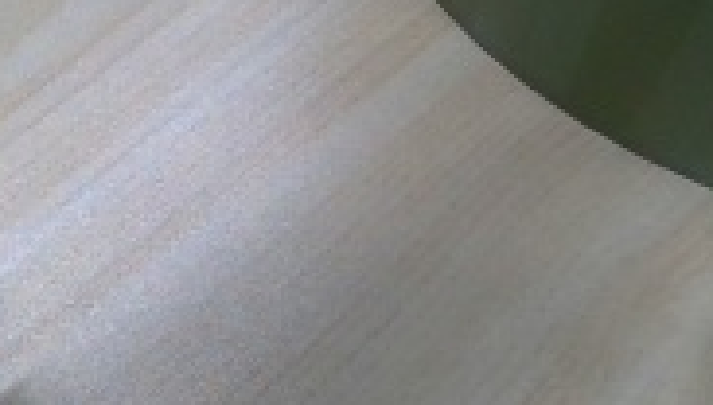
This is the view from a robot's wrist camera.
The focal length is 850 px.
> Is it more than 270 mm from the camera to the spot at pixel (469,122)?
Nope.
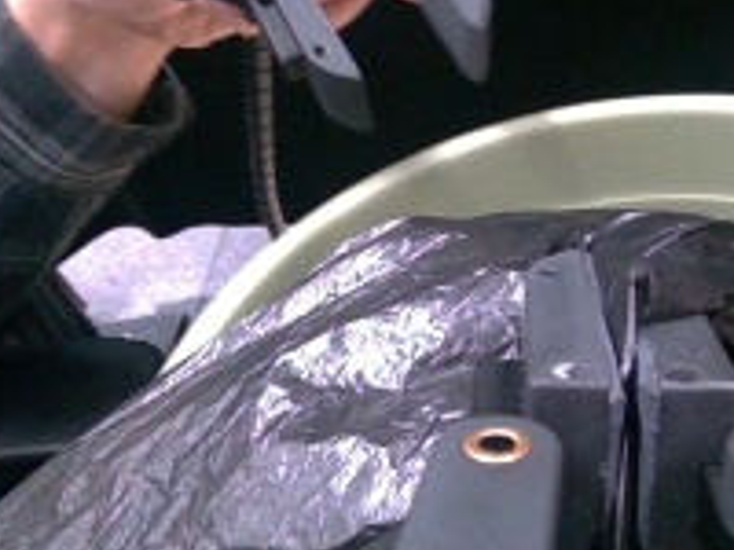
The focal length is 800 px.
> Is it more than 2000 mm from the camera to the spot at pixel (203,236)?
Nope.
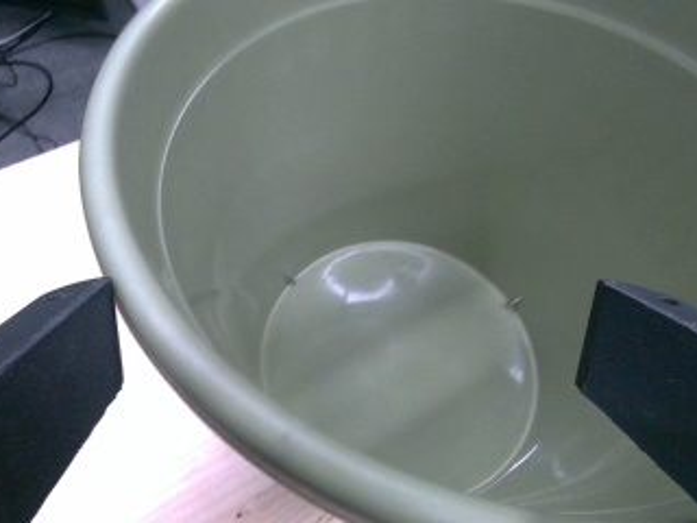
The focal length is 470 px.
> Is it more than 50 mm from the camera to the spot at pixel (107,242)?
Yep.
